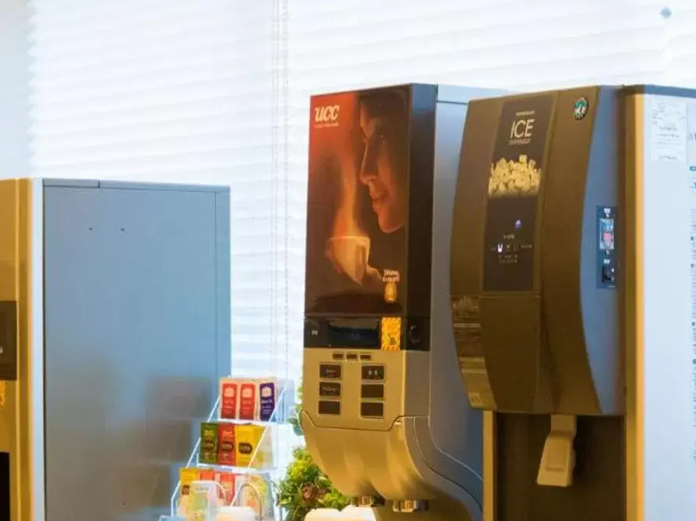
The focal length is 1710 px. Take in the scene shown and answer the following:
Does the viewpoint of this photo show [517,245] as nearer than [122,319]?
Yes

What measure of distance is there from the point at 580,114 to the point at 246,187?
1.79 metres

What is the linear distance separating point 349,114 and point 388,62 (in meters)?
0.94

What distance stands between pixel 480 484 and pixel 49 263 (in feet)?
3.81

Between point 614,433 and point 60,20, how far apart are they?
261 centimetres

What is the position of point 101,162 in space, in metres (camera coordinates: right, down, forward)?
(-0.61, -0.24, 4.33)

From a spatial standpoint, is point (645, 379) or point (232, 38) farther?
point (232, 38)

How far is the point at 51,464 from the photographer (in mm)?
3379

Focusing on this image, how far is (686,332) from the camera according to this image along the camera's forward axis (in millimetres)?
2203

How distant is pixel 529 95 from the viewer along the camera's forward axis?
2.28 meters

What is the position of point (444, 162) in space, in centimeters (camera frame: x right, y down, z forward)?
(14, -15, 256)

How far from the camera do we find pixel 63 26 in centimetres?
443

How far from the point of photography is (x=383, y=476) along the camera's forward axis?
2572 mm

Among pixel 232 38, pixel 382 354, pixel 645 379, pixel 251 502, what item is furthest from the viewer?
pixel 232 38

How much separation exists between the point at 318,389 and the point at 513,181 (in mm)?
581

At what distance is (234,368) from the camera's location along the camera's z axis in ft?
12.9

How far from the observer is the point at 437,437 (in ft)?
8.33

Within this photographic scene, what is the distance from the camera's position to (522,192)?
7.30 feet

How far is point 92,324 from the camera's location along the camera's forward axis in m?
3.43

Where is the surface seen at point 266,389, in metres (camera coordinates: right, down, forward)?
(-0.16, 0.25, 3.39)

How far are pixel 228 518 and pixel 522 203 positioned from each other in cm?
116

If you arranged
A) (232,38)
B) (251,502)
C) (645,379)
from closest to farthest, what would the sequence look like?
(645,379), (251,502), (232,38)
